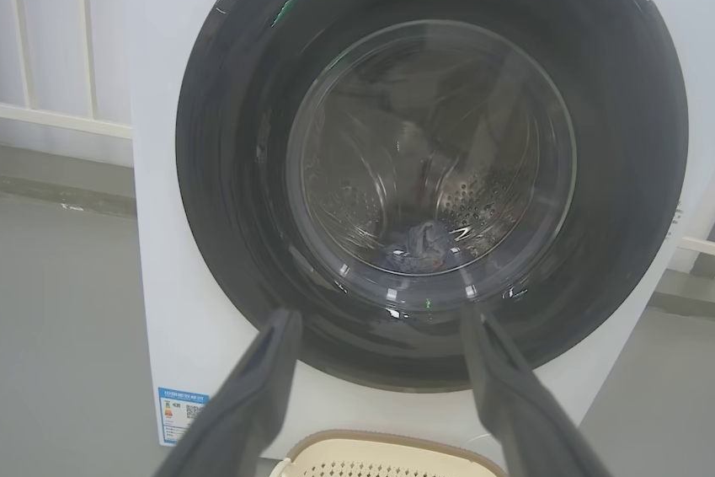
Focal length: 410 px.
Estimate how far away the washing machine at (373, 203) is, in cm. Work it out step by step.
Physical size: about 57.4 cm
Edges: (137, 203), (695, 203)
Apparent size = 695 - 137 = 558 px
Distance = focal length * physical size / apparent size = 410 * 57.4 / 558 = 42.2 cm
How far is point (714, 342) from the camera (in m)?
1.15
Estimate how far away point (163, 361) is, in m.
0.49
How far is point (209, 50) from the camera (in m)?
0.32
